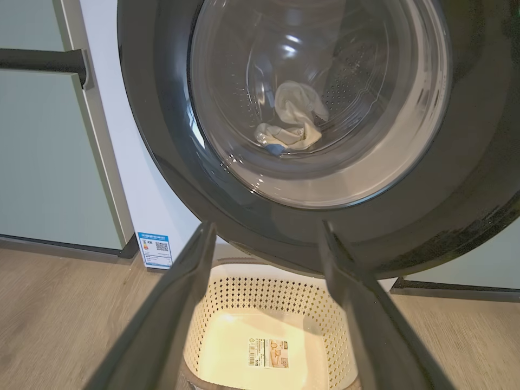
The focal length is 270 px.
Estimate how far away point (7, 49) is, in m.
0.353
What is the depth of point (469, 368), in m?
0.523
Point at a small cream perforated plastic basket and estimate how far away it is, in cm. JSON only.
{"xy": [270, 304], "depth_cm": 57.1}
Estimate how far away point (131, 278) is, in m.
0.646
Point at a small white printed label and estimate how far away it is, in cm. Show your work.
Pixel: (267, 352)
Opposite edges: (248, 352), (287, 354)
Apparent size = sqrt((287 - 248)^2 + (354 - 352)^2) = 39 px
Actual size: about 7.7 cm
Distance from the camera = focal length * actual size / apparent size = 270 * 7.7 / 39 = 53.3 cm
